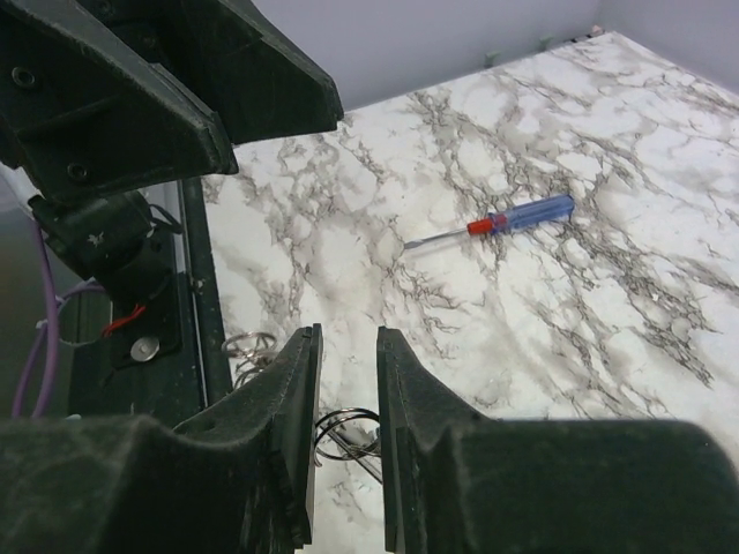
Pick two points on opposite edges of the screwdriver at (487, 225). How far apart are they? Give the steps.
True size ≈ 18.9 cm
Opposite edges: (404, 247), (573, 203)
Size in pixels = √((573 - 404)² + (247 - 203)²) = 175 px
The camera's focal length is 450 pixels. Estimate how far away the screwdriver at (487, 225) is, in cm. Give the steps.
Distance = focal length · true size / size in pixels = 450 · 18.9 / 175 = 48.6 cm
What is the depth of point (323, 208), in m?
0.560
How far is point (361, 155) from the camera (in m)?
0.616
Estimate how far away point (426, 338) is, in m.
0.426
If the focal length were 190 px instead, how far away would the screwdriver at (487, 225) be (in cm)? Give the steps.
Distance = focal length · true size / size in pixels = 190 · 18.9 / 175 = 20.5 cm
